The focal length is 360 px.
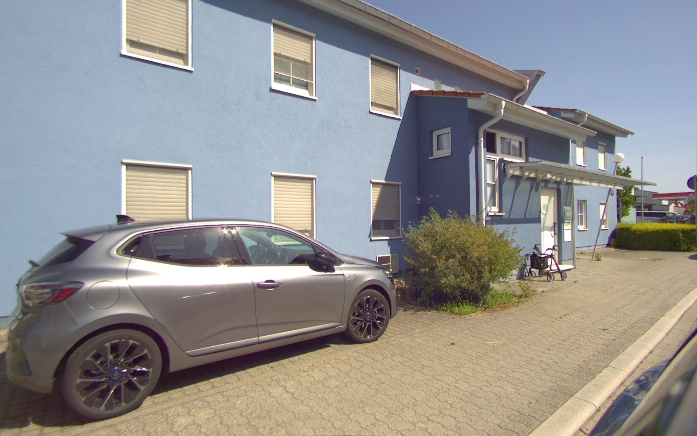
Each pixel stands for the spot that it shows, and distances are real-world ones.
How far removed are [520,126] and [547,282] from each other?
12.0 ft

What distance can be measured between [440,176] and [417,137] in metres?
1.19

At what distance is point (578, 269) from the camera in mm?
10214

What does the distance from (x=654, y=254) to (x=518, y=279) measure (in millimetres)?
9641

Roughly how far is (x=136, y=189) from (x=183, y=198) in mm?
669

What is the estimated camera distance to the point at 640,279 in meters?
8.40

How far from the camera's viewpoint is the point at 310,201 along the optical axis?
281 inches

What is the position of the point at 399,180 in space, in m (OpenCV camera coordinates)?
(1.30, -0.75, 8.51)

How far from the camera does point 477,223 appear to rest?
673 centimetres

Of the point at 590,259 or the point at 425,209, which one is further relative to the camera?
the point at 590,259

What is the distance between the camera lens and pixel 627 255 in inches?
528

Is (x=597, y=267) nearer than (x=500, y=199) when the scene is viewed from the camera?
No

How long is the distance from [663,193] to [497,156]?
199ft

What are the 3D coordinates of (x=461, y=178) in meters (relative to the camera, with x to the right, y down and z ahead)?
(2.58, -0.74, 7.93)

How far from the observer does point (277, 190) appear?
22.1 ft

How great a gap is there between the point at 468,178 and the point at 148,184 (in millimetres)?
6130

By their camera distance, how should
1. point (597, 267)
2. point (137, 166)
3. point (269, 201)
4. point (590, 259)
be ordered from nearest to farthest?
point (137, 166) < point (269, 201) < point (597, 267) < point (590, 259)

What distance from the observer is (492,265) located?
5.95 meters

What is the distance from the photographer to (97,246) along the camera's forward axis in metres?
2.78

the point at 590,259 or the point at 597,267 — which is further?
the point at 590,259

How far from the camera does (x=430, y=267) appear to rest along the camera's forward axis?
6523 millimetres

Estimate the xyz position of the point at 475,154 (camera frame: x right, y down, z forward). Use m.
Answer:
(2.86, -1.24, 7.82)

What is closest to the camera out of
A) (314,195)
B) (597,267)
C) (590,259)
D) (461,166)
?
(314,195)
